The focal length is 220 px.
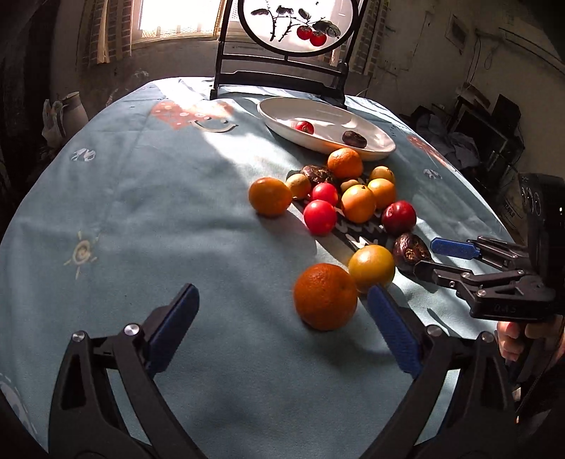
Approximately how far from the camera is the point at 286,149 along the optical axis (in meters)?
0.291

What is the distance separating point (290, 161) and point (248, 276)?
0.172 m

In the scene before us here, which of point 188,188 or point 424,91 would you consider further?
point 424,91

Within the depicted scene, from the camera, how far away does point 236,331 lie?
0.125 meters

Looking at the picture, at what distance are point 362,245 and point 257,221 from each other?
0.337ft

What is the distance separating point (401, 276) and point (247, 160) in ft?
0.707

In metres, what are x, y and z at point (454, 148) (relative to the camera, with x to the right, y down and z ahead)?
(0.989, -0.434, 0.899)

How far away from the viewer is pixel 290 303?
14.7 cm

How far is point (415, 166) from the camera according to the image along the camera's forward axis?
0.366 metres

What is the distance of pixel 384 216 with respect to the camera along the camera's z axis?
0.710ft

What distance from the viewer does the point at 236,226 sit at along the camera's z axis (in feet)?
0.609

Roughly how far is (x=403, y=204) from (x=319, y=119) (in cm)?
29.7

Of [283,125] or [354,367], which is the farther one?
[283,125]

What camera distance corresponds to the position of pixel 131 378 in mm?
39

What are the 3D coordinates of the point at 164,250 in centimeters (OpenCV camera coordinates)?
(-9.3, 2.1, 15.3)

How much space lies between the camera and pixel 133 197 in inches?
7.10

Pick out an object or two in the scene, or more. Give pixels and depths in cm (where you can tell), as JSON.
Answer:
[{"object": "yellow-orange fruit", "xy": [372, 267], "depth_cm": 14.5}, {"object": "round painted panel", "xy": [288, 28]}, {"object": "plate", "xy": [381, 145], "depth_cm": 36.7}, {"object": "blue tablecloth", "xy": [159, 212], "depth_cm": 17.7}]

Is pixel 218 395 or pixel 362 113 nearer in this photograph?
pixel 218 395
